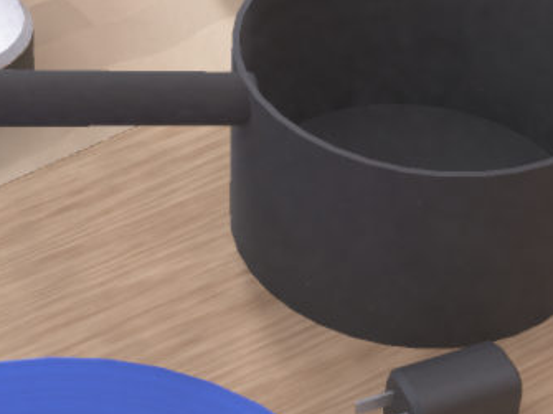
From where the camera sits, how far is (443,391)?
754 millimetres

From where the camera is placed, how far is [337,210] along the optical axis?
30.82 inches

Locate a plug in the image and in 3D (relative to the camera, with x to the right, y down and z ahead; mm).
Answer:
[446,401], at (65, 74, 753)

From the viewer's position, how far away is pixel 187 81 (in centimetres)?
78.8

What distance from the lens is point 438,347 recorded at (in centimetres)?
82.0

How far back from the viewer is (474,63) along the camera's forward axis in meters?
0.919
